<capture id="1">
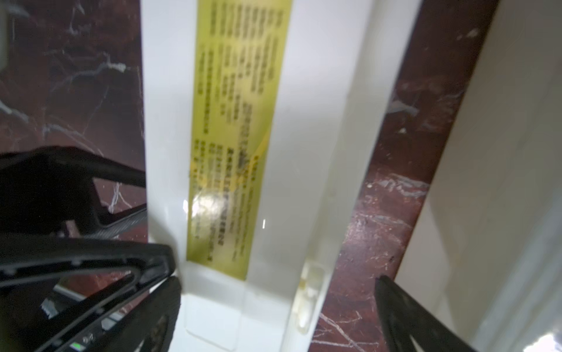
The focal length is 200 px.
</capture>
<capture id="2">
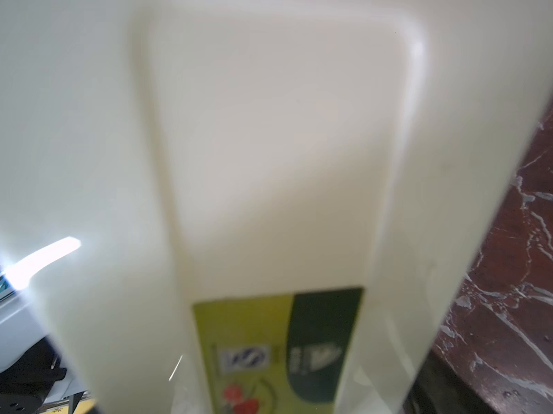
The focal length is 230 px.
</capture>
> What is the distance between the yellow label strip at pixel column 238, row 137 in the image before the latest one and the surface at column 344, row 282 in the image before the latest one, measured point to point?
Close to 16.7 cm.
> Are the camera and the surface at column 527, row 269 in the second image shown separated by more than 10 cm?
Yes.
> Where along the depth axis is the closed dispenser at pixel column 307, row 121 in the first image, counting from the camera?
I'd estimate 6.4 cm.
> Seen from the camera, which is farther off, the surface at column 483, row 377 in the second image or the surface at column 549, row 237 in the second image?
The surface at column 483, row 377 in the second image is deeper.
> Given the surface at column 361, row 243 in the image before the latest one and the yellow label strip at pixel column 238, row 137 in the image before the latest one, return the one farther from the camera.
the surface at column 361, row 243 in the image before the latest one
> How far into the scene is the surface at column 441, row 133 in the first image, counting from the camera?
Close to 13.1 cm.
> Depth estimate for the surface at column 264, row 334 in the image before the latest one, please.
I'd say 9.5 cm.
